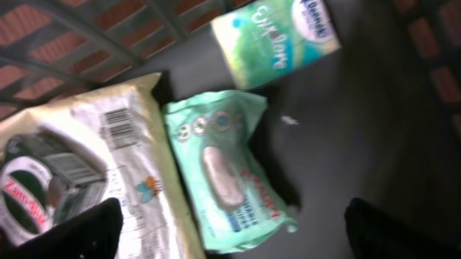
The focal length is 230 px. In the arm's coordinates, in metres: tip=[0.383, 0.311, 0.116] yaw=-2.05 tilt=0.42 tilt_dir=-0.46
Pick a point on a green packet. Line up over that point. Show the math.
Green packet: at (240, 211)
Going straight down, the gripper lands at: (231, 178)
Error right in the image ~ 0.007 m
Error up in the image ~ -0.021 m
Image right, in the arm's axes = (cos(yaw), sin(yaw)) = (cos(-2.05), sin(-2.05)) = (-0.461, -0.887)
Image up, in the arm's axes = (-sin(yaw), cos(yaw)) = (0.887, -0.461)
Move = error right * image right + error up * image up = 0.007 * (-0.461, -0.887) + (-0.021) * (0.887, -0.461) = (-0.022, 0.003) m
Target = tip + move = (0.383, 0.311) + (-0.022, 0.003) = (0.361, 0.314) m
Distance to move = sqrt((-0.022)**2 + 0.003**2) = 0.022 m
Lined up before moving (within 0.02 m)? 0.022 >= 0.02, so no
